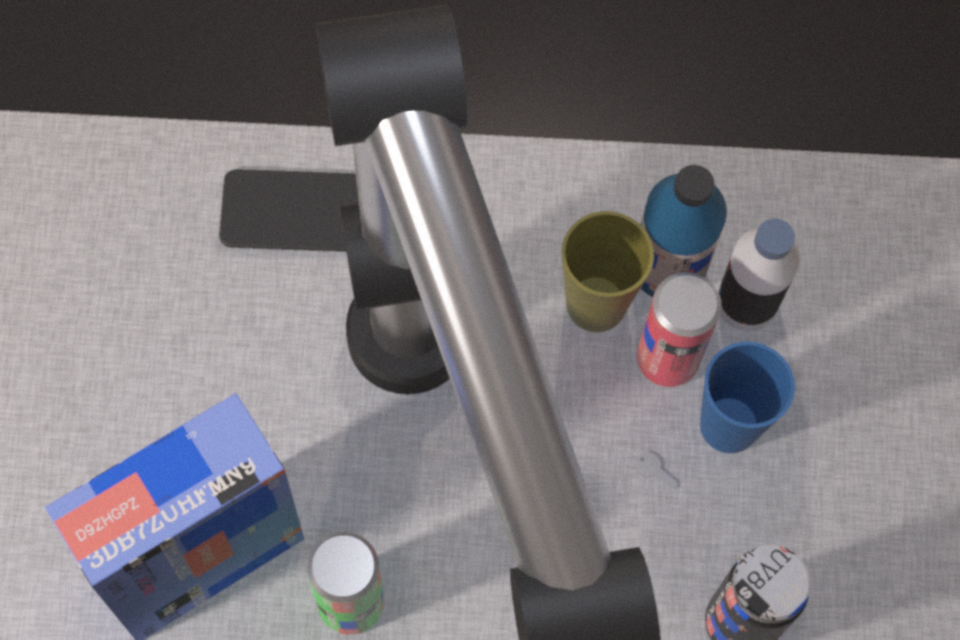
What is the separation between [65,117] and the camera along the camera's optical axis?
163.7 cm

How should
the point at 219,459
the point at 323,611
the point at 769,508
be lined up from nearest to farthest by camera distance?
the point at 219,459 → the point at 323,611 → the point at 769,508

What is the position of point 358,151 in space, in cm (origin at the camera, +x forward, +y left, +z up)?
(123.9, 8.0, 11.2)

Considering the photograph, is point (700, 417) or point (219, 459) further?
point (700, 417)

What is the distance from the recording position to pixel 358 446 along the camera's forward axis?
1540 mm

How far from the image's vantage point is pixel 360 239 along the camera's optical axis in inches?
53.18

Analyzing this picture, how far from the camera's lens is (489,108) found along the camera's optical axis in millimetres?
2432

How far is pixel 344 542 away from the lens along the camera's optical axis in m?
1.375

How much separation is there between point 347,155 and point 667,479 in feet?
1.300

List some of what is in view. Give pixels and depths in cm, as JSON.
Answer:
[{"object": "box", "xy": [180, 518], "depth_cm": 129.8}, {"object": "bottle", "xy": [683, 224], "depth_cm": 146.2}]

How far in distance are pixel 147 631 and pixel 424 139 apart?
51.8 centimetres

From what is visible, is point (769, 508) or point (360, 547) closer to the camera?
point (360, 547)

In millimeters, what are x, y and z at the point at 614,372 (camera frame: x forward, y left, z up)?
(1567, -113, -44)

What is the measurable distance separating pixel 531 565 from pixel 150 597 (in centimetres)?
34.1

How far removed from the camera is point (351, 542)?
137.5 cm

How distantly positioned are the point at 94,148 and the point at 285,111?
810mm

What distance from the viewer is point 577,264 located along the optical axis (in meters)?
1.553

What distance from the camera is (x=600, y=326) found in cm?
155.9
